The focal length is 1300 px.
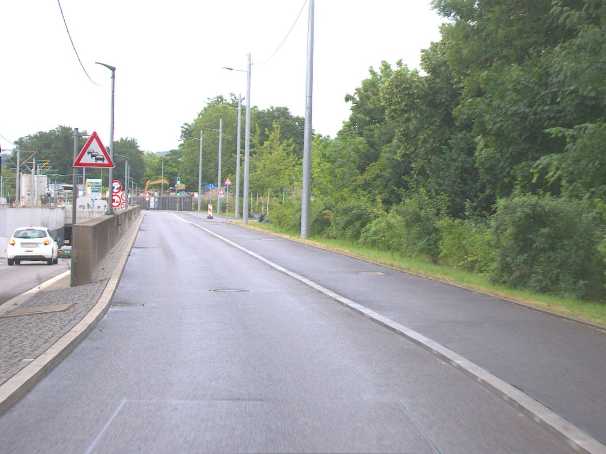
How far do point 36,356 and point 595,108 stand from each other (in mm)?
16757

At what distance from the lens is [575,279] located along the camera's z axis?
73.2ft

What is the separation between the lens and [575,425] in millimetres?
8997

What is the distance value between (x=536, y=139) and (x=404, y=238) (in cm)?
1194

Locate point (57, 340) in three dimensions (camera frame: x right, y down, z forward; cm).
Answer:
(-268, 123, 1421)

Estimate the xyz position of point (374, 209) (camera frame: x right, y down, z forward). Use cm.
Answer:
(261, -64, 4754)

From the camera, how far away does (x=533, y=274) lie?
22.7 m

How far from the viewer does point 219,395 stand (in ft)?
35.5

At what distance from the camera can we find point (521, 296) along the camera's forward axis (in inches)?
839

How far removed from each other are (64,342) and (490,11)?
2294 cm

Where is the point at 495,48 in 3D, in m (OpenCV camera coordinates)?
(5.06, -4.66, 34.02)

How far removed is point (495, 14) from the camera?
113 ft

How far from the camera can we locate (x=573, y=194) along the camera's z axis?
1025 inches

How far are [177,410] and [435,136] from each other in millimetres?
40114

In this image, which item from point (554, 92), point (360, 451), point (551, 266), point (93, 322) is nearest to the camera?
point (360, 451)

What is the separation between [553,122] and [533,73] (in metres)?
5.74

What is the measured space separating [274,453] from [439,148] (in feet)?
138

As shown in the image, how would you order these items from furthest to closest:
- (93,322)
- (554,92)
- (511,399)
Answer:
(554,92) > (93,322) > (511,399)

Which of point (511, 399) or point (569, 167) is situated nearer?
point (511, 399)

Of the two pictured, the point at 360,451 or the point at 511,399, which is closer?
the point at 360,451

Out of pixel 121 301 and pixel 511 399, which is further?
pixel 121 301

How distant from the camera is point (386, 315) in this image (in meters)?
18.0

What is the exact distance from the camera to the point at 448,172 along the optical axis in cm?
4594
